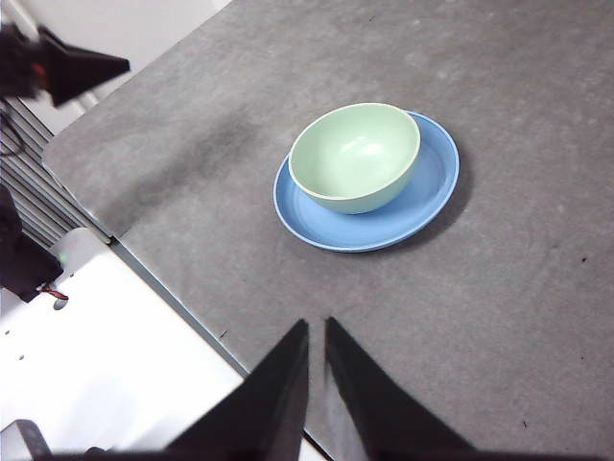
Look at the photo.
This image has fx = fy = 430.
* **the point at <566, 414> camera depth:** 30.4 cm
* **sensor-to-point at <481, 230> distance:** 40.5 cm
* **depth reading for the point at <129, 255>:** 52.3 cm
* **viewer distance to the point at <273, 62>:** 67.8 cm
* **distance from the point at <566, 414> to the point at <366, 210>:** 22.7 cm
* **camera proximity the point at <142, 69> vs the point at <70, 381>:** the point at <70, 381>
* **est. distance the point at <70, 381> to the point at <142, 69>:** 56.7 cm
